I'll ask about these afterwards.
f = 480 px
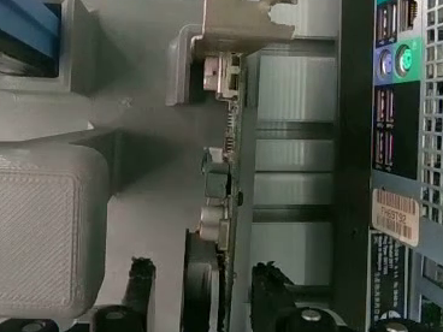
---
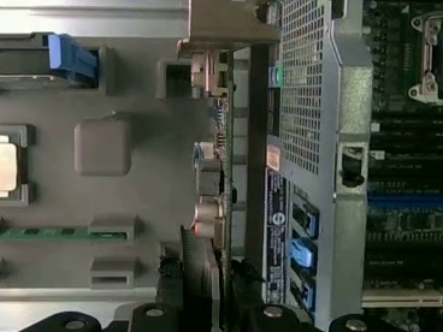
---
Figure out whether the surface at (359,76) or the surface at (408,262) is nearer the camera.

surface at (359,76)

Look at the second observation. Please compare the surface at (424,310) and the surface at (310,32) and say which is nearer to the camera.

surface at (310,32)

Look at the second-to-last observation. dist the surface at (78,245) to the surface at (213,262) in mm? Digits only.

78

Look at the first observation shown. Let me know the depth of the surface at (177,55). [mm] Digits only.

186

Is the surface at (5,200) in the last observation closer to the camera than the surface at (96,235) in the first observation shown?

no

